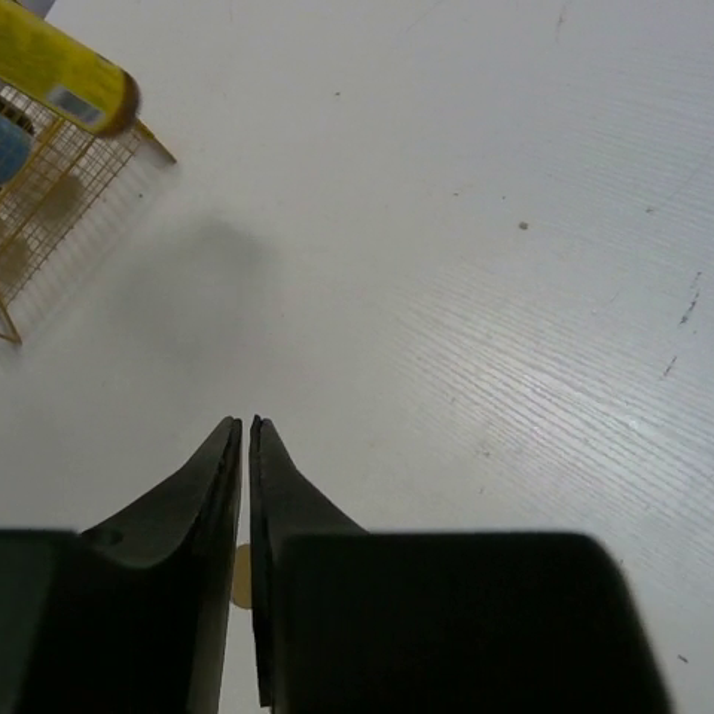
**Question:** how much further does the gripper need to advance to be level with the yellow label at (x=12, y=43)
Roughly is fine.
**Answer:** 9 in

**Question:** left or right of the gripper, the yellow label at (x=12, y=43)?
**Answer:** Left

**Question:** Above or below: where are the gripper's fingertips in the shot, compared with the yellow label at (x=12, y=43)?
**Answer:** Below

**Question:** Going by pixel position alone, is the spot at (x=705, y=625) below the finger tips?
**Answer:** Yes

